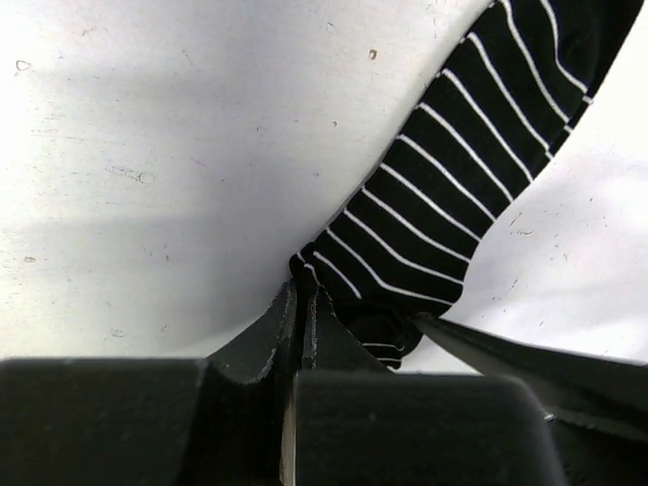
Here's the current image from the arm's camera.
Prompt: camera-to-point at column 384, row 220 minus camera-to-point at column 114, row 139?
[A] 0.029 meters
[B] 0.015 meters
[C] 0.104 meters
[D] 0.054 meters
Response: [D]

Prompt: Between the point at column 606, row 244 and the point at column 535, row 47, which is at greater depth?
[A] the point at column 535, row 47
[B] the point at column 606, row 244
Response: [B]

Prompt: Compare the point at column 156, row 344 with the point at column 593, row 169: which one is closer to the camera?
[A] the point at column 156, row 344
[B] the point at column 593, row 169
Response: [A]

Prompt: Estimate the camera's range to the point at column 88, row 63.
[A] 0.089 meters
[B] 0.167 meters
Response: [A]

